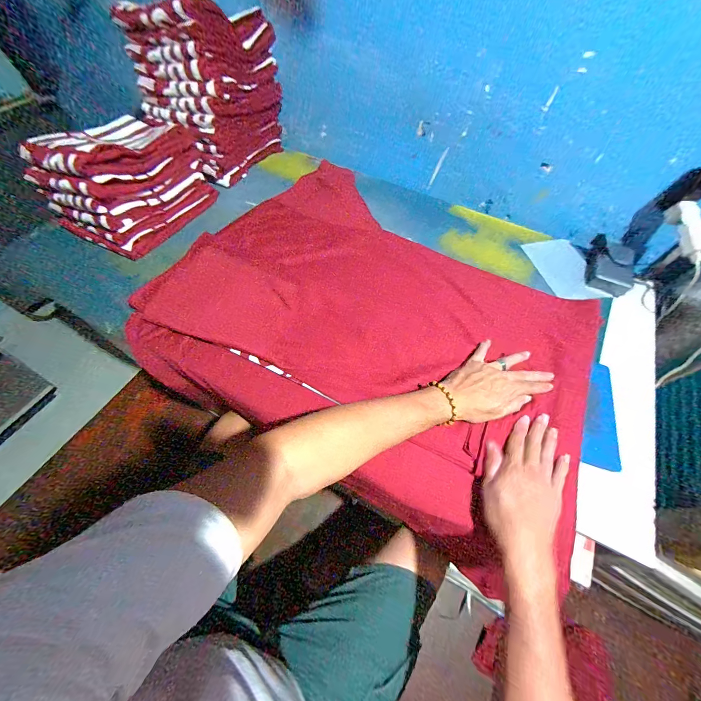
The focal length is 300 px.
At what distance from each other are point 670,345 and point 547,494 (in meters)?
0.524

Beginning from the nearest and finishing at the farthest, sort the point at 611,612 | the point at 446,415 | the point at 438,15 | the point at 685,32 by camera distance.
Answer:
the point at 446,415 → the point at 685,32 → the point at 438,15 → the point at 611,612

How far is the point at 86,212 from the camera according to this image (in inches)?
23.34

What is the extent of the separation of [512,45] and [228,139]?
614mm

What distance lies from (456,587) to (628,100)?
4.166ft

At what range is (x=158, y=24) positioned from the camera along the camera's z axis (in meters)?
0.587

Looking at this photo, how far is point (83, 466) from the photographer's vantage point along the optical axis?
53.0 cm

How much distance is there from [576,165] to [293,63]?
706mm

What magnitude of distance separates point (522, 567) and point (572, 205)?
0.745 meters

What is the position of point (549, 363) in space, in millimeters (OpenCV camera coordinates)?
(345, 23, 526)

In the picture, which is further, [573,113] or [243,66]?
[243,66]

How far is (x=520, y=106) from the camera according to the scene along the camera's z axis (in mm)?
625

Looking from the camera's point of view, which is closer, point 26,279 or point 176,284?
point 176,284

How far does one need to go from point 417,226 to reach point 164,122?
64.4 cm

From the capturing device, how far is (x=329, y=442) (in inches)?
12.76

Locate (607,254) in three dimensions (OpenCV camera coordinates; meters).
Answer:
(0.542, -0.202, 0.639)

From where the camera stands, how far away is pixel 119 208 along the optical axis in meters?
0.581

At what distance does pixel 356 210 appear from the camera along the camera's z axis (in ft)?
2.381

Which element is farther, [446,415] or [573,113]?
[573,113]

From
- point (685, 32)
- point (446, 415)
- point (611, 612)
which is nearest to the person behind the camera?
point (446, 415)

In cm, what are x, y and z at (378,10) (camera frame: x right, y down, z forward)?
(5.9, -71.6, 63.8)

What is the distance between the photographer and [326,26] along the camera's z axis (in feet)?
2.251

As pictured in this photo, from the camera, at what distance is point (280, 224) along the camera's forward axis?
677 mm
